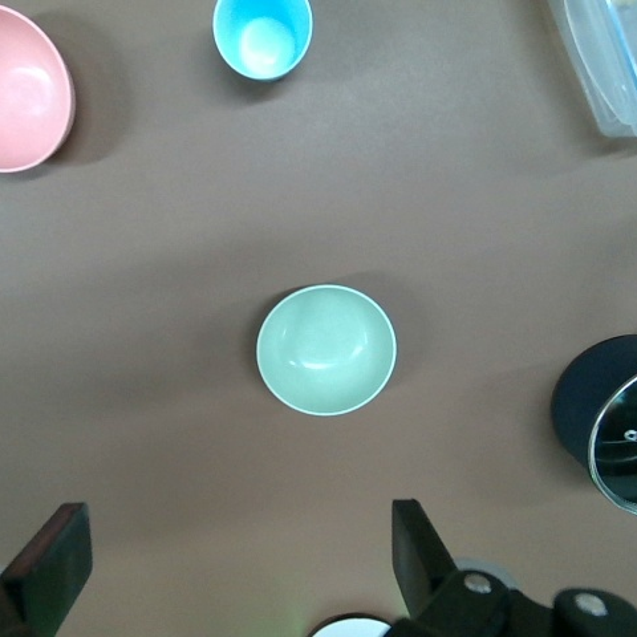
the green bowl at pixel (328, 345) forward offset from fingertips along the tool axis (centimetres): 38.3
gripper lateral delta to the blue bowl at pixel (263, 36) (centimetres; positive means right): 0.2
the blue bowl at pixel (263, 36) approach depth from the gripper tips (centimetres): 33.2
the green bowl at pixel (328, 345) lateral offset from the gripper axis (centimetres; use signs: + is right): 6.9
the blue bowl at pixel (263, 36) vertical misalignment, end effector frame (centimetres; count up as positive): 28.0
